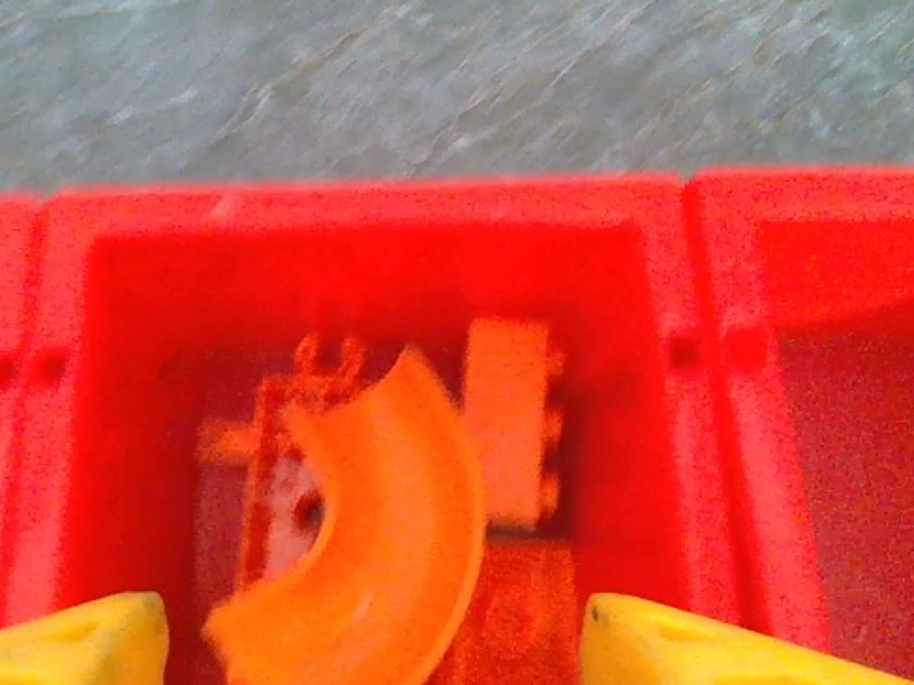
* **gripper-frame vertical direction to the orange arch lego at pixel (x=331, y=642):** down
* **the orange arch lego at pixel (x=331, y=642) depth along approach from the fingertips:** 3.3 centimetres
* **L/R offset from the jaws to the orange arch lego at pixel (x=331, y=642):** 0.9 centimetres to the left
